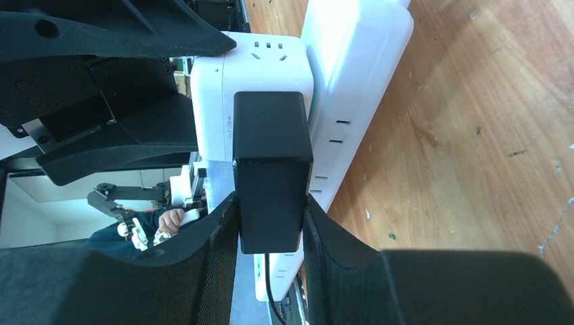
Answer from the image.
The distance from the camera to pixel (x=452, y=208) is 14.5 centimetres.
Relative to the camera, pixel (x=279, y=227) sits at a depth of 13.2 centimetres.
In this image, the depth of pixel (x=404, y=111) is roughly 17.1 centimetres.
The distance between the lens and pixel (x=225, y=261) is 10.6 centimetres.
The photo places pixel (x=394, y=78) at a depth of 17.6 centimetres.
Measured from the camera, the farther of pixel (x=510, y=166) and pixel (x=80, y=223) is pixel (x=80, y=223).
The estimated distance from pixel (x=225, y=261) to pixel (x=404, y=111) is 13.0 centimetres.
